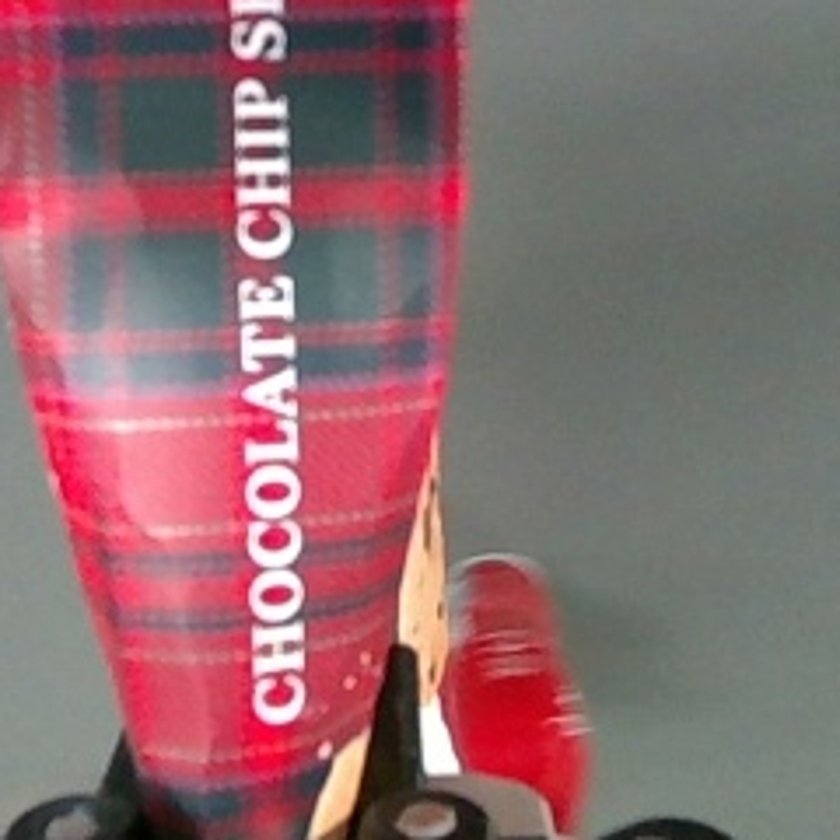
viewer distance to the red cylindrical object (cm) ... 52
